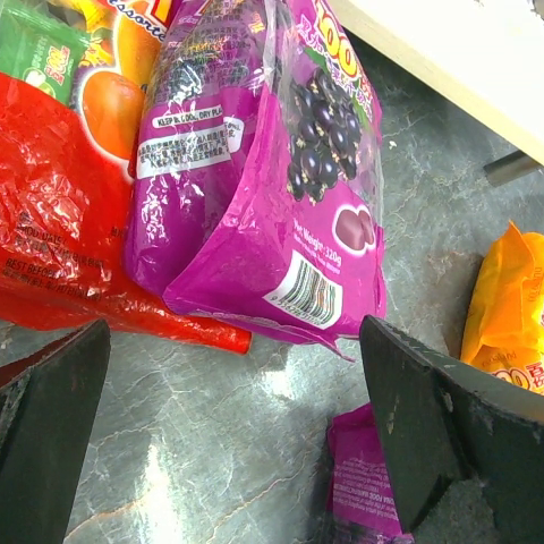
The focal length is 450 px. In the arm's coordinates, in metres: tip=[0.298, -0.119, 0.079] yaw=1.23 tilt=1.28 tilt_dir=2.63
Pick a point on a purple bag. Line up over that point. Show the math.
Purple bag: at (256, 232)
Where the gripper would land: (158, 359)
Offset right in the image ≈ -0.001 m
Offset up in the image ≈ 0.028 m
Image right, in the arm's axes = (cos(yaw), sin(yaw)) = (cos(1.23), sin(1.23)) = (0.334, 0.942)
Image up, in the arm's axes = (-sin(yaw), cos(yaw)) = (-0.942, 0.334)
Move = offset right * image right + offset up * image up = -0.001 * (0.334, 0.942) + 0.028 * (-0.942, 0.334) = (-0.027, 0.008) m
Target = tip + move = (0.298, -0.119) + (-0.027, 0.008) = (0.271, -0.111) m
Distance to move = sqrt((-0.027)^2 + 0.008^2) = 0.028 m
Lined up to begin with (within 0.02 m)? 0.028 >= 0.02, so no
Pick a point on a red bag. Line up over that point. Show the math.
Red bag: at (26, 244)
Where the gripper would land: (158, 359)
Offset right in the image ≈ -0.066 m
Offset up in the image ≈ 0.022 m
Image right, in the arm's axes = (cos(yaw), sin(yaw)) = (cos(1.23), sin(1.23)) = (0.334, 0.942)
Image up, in the arm's axes = (-sin(yaw), cos(yaw)) = (-0.942, 0.334)
Move = offset right * image right + offset up * image up = -0.066 * (0.334, 0.942) + 0.022 * (-0.942, 0.334) = (-0.043, -0.055) m
Target = tip + move = (0.298, -0.119) + (-0.043, -0.055) = (0.255, -0.174) m
Distance to move = sqrt((-0.043)^2 + (-0.055)^2) = 0.070 m
Lined up to begin with (within 0.02 m)? 0.070 >= 0.02, so no
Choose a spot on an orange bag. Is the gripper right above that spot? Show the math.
Orange bag: at (528, 333)
Where the gripper would land: (158, 359)
Offset right in the image ≈ 0.225 m
Offset up in the image ≈ 0.028 m
Image right, in the arm's axes = (cos(yaw), sin(yaw)) = (cos(1.23), sin(1.23)) = (0.334, 0.942)
Image up, in the arm's axes = (-sin(yaw), cos(yaw)) = (-0.942, 0.334)
Move = offset right * image right + offset up * image up = 0.225 * (0.334, 0.942) + 0.028 * (-0.942, 0.334) = (0.049, 0.221) m
Target = tip + move = (0.298, -0.119) + (0.049, 0.221) = (0.347, 0.102) m
Distance to move = sqrt(0.049^2 + 0.221^2) = 0.226 m
Lined up (within 0.02 m)? 0.226 >= 0.02, so no
